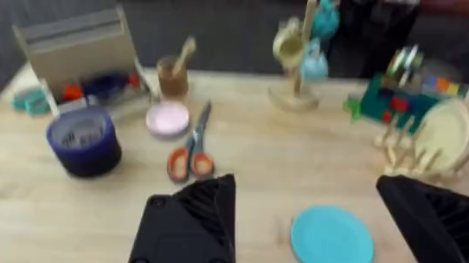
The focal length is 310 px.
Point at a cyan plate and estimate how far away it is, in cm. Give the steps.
Pixel: (331, 237)
Opposite edges: (290, 237), (371, 237)
Size in the image = 371 − 290 = 81 px
Actual size ≈ 11.8 cm
Distance = focal length × actual size ÷ size in the image = 310 × 11.8 ÷ 81 = 45.2 cm
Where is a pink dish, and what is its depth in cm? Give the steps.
Pixel: (167, 118)
Opposite edges: (145, 120), (189, 120)
Size in the image = 189 − 145 = 44 px
Actual size ≈ 8.2 cm
Distance = focal length × actual size ÷ size in the image = 310 × 8.2 ÷ 44 = 57.8 cm
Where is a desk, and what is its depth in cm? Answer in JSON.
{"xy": [31, 226], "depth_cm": 45.7}
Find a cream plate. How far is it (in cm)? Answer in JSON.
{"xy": [444, 131], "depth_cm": 49.9}
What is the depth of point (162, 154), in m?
0.55
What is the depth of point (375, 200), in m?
0.50
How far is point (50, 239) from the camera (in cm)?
44.5
